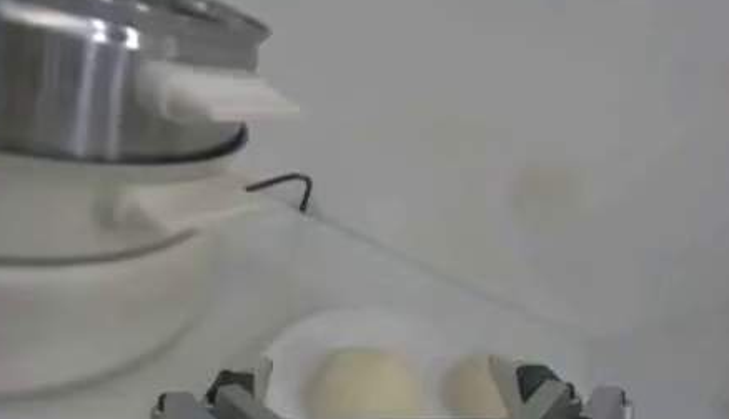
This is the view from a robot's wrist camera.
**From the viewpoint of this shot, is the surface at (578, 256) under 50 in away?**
yes

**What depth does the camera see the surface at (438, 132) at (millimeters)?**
600 mm

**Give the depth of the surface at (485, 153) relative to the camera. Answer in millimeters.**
581 mm

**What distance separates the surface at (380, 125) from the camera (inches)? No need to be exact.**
25 in

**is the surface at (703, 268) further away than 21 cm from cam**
yes

